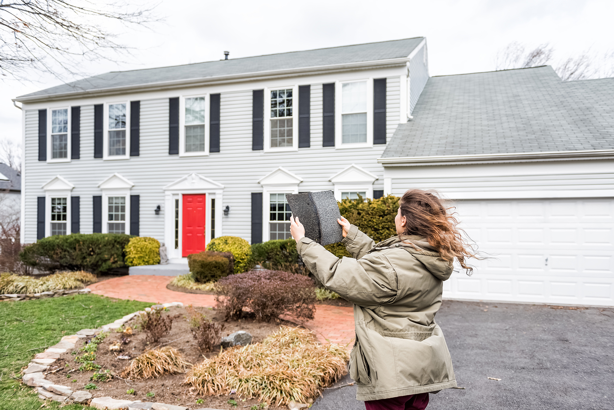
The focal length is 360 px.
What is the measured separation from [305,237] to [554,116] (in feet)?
29.7

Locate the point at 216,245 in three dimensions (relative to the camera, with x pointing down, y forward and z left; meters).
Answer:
(1.10, 9.76, 2.42)

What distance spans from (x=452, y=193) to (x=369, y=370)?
6.86 metres

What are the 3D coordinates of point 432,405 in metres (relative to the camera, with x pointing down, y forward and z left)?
(1.81, 3.29, -1.14)

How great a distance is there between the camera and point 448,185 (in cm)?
790

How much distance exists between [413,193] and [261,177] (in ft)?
29.3

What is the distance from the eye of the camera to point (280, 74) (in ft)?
34.0

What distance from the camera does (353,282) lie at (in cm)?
165

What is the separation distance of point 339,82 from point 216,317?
7060 mm

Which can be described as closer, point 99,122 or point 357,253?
point 357,253

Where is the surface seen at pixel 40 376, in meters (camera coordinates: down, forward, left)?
(1.67, 3.55, 2.60)

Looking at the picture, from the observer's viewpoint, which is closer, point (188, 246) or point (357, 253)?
point (357, 253)

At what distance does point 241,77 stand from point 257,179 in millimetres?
3019

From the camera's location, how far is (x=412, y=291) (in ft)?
5.53

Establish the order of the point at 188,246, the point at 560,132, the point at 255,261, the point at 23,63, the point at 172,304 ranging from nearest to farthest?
the point at 23,63
the point at 172,304
the point at 560,132
the point at 255,261
the point at 188,246

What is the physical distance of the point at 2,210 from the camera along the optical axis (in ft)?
67.2

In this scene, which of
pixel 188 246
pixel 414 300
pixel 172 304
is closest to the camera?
pixel 414 300

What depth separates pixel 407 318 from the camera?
1.73 meters

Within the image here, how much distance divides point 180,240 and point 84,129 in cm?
519

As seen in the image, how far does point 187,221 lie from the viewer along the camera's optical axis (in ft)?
36.8

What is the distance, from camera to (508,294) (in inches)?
293

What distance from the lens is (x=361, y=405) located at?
3.25 meters

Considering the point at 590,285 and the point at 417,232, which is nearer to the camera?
the point at 417,232
